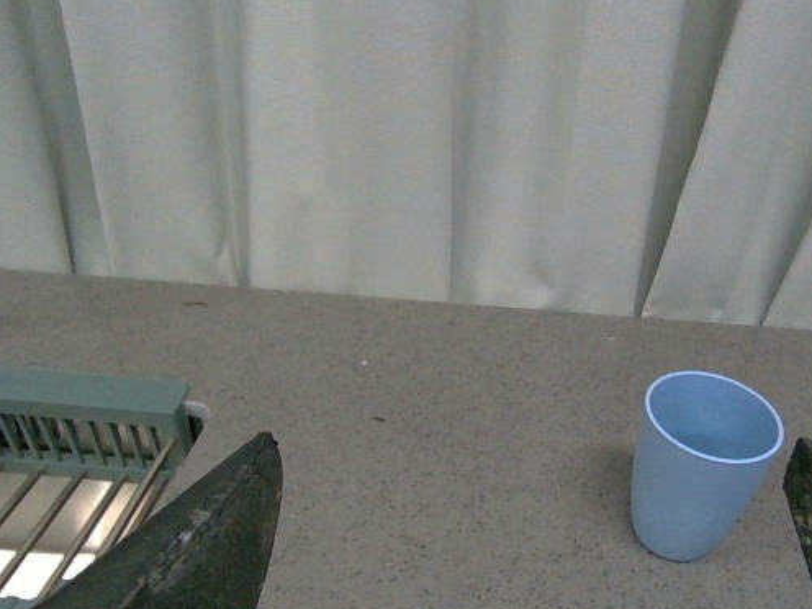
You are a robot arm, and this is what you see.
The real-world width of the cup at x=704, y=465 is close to 0.073m.
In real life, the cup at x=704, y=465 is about 0.120m long.
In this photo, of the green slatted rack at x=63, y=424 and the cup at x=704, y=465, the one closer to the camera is the cup.
